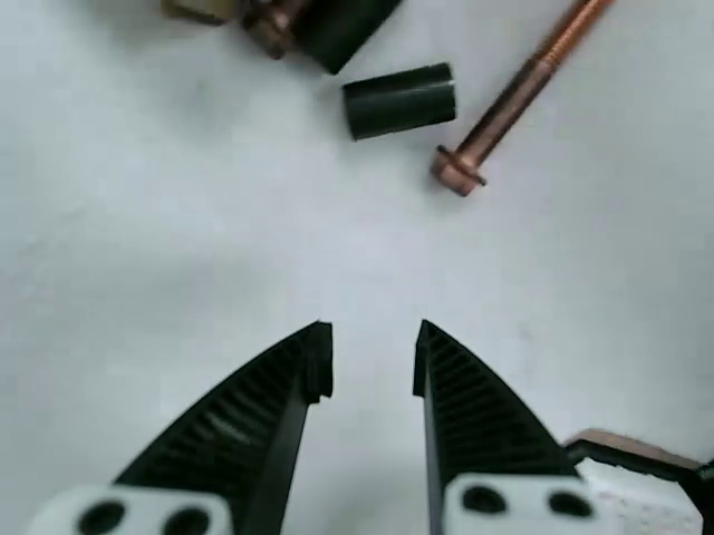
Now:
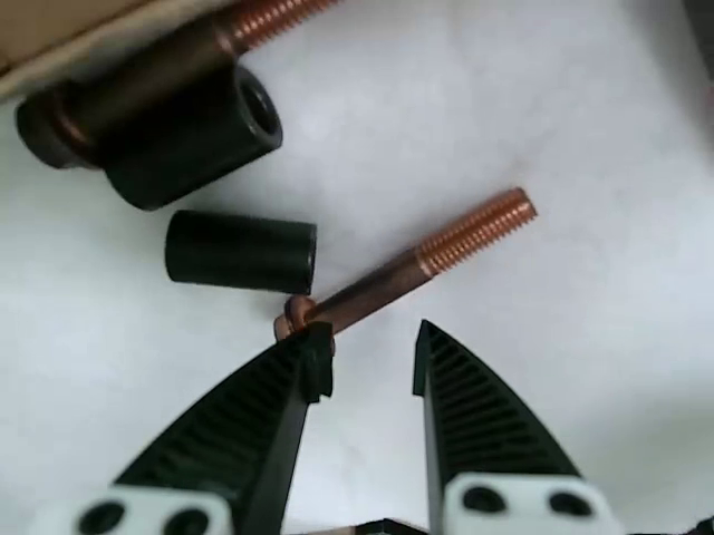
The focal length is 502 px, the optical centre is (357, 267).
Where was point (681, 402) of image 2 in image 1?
out of view
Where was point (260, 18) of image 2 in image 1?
out of view
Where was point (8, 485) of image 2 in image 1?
hidden
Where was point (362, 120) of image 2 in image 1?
out of view
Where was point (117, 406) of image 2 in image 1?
hidden
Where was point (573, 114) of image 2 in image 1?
out of view
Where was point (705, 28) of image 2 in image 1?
out of view
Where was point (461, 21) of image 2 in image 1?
out of view
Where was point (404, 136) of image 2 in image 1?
out of view
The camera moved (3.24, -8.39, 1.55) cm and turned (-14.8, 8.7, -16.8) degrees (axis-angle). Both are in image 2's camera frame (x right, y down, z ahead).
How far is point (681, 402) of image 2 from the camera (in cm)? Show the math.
Match in image 1: out of view, so can't triangulate
Estimated depth ≈ 17.9 cm
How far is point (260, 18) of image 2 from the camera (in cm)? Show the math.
Match in image 1: out of view, so can't triangulate
Estimated depth ≈ 10.0 cm
